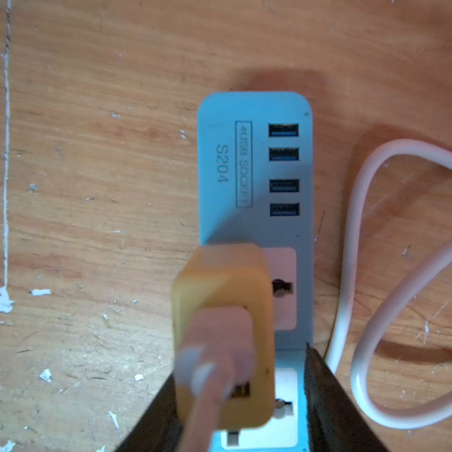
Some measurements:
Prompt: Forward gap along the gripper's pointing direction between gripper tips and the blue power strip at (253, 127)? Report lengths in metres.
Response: 0.05

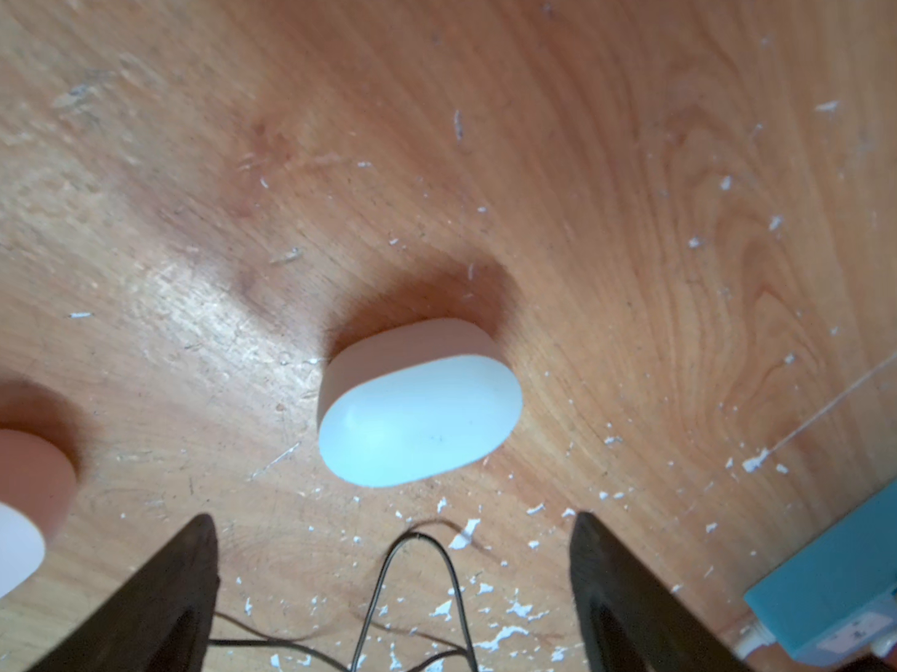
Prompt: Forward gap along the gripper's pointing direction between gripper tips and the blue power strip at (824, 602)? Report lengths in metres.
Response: 0.07

